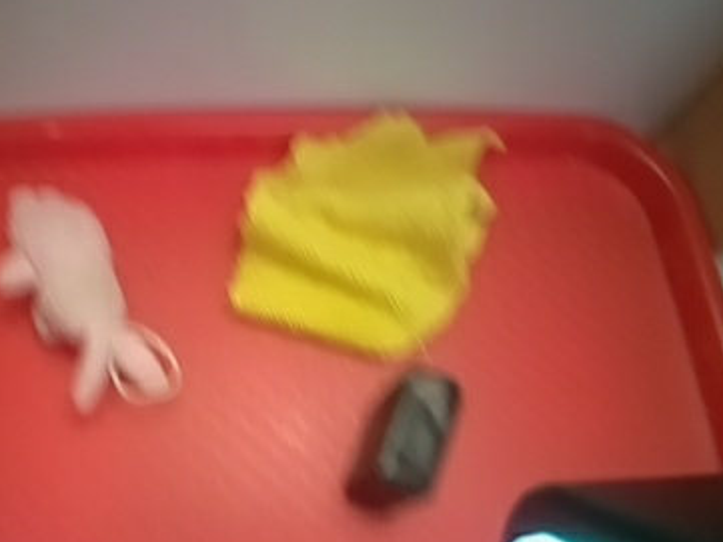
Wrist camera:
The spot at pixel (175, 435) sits 26.1 centimetres from the camera.
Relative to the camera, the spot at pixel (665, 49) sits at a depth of 32.7 centimetres.
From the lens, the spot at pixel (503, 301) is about 31.6 centimetres away.
